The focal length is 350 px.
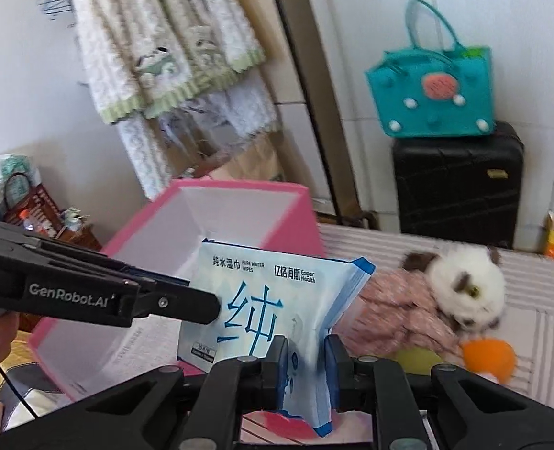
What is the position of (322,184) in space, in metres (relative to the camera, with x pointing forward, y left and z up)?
(1.494, -0.188, 0.173)

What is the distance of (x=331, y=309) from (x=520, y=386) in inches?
8.97

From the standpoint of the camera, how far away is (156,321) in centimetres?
42.4

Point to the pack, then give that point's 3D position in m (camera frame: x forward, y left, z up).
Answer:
(272, 297), at (0.165, 0.002, -0.034)

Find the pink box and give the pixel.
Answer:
(229, 230)

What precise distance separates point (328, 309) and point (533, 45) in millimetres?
984

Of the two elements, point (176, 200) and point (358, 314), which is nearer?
point (358, 314)

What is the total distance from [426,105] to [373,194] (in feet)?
1.689

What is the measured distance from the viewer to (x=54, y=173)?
131.2 cm

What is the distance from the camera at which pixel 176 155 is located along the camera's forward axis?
1.550 metres

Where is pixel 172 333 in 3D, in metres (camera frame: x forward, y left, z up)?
(0.402, 0.126, -0.127)

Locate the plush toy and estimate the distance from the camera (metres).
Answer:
(469, 285), 0.259 metres

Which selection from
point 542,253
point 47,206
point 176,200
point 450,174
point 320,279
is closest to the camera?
point 320,279

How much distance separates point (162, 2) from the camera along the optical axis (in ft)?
2.978

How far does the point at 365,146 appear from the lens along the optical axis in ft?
3.802

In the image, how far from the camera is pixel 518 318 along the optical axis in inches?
11.06

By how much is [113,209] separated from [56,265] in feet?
5.281

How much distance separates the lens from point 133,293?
132 mm

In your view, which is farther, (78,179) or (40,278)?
(78,179)

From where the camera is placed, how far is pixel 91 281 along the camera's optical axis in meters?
0.120
